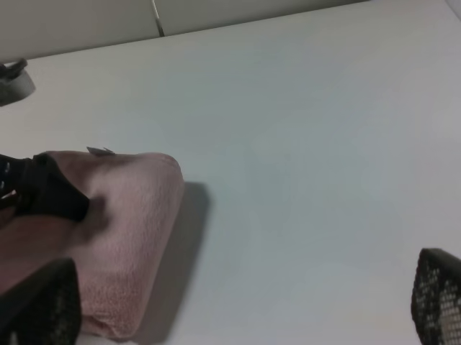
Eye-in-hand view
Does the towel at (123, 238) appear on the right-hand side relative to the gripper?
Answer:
Nope.
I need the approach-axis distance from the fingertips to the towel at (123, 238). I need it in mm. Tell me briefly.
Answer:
About 211 mm along the axis.
